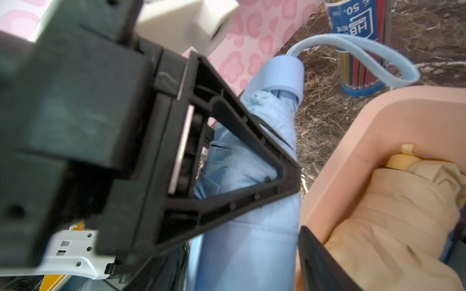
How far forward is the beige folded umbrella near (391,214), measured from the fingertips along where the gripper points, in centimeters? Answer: About 4.0 cm, forward only.
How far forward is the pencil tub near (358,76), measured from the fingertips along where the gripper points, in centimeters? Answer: About 22.5 cm, forward only.
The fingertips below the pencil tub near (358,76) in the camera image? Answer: Yes.
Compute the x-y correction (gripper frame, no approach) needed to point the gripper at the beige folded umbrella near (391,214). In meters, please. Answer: Go 0.132 m right and 0.023 m down.
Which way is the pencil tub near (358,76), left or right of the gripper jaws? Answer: For the pencil tub near (358,76), it's right.
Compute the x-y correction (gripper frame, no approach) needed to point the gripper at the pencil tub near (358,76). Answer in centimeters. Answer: The gripper should go 20.1 cm right and 6.5 cm up.
